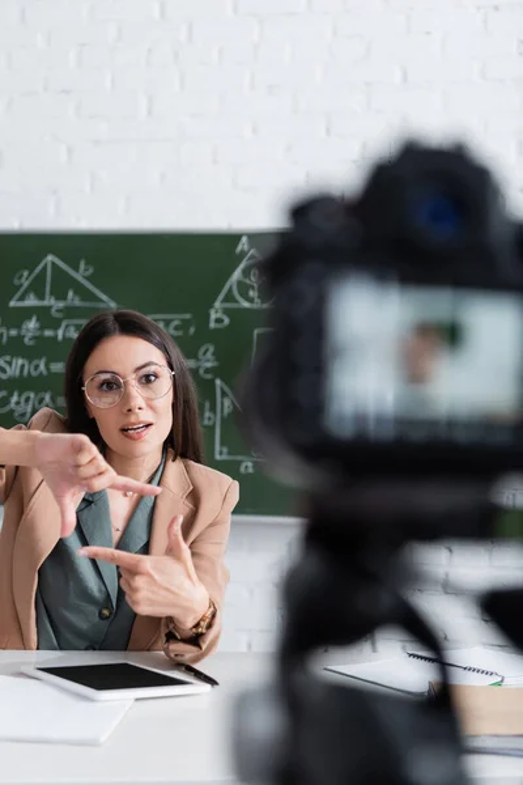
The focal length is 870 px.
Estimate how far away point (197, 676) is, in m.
1.422
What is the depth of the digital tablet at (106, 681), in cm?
133.5
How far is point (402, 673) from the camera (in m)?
1.331
